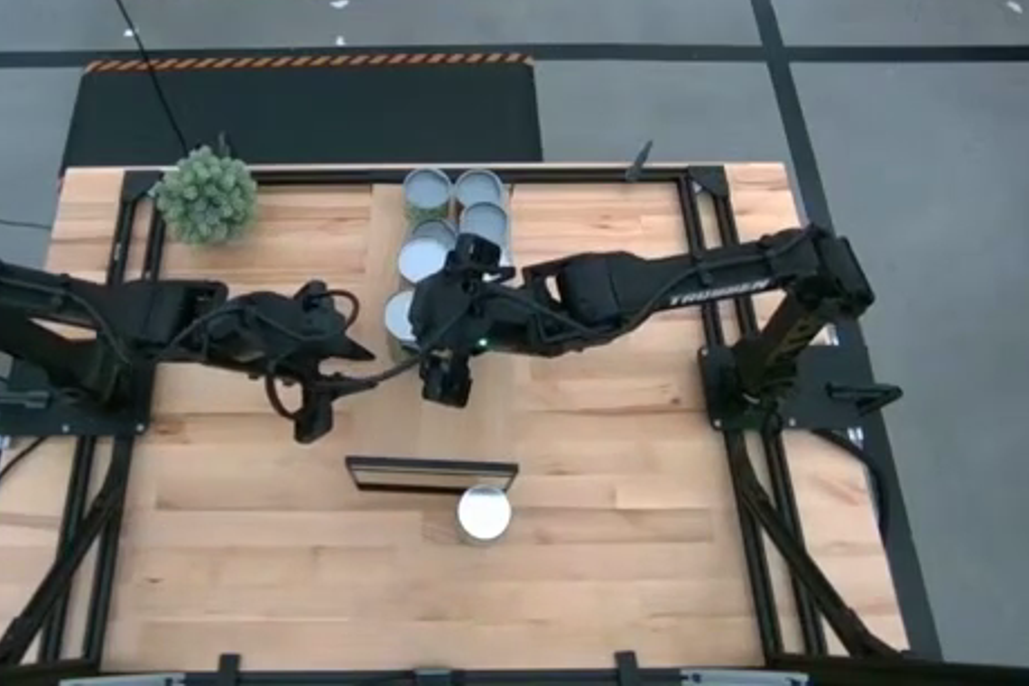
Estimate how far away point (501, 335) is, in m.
0.622
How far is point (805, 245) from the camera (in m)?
0.631
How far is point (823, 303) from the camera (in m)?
0.654
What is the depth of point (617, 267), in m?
0.628
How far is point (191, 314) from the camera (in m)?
0.713
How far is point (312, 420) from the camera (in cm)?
73.7
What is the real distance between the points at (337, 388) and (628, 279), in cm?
33.0
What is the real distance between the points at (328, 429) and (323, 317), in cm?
11.6
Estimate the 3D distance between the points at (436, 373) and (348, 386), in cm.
12.1
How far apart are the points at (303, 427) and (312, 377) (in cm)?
6.2
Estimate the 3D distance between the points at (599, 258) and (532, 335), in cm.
9.1
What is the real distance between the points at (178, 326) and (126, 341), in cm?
5.1
